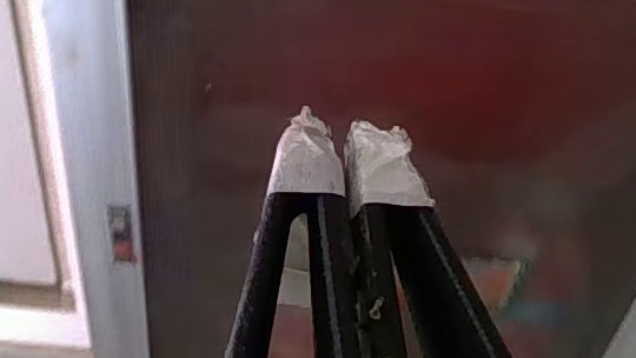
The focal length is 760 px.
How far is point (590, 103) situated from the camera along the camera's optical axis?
2.359 feet

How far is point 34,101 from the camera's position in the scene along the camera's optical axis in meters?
1.00

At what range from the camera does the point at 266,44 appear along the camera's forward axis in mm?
686

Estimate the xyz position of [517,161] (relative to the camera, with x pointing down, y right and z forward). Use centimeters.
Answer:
(-1.8, 19.6, 76.6)

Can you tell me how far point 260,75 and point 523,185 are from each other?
0.953 ft

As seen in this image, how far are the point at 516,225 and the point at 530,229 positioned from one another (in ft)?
0.05

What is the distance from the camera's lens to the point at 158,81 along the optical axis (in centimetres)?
71.4

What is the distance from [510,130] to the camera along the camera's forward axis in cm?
74.0

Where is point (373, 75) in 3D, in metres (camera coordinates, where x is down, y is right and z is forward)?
(-0.095, 0.051, 0.706)

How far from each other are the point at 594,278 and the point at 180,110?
0.49 metres

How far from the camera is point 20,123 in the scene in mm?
1020

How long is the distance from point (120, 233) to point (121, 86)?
0.19 m

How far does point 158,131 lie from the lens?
751 millimetres

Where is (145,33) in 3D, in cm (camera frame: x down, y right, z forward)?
(-13.1, -15.5, 68.1)

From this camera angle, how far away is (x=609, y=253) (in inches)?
33.17

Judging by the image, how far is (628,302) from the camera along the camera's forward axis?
2.928ft
